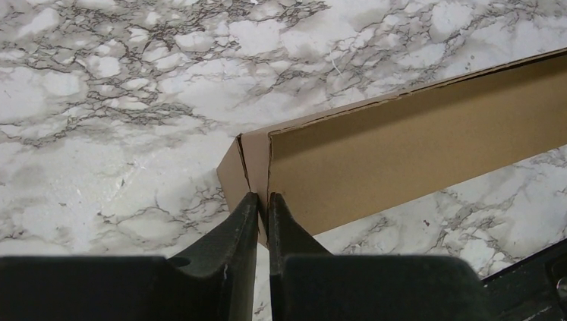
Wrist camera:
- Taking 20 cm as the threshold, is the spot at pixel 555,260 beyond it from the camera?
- Yes.
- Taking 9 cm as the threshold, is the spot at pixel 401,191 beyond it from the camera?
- Yes.
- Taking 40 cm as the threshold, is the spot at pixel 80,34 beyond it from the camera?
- No.
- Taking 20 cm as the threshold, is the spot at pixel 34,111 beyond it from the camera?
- Yes.
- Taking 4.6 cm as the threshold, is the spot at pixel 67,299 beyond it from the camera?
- No.
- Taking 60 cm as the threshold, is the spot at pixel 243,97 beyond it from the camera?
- No.
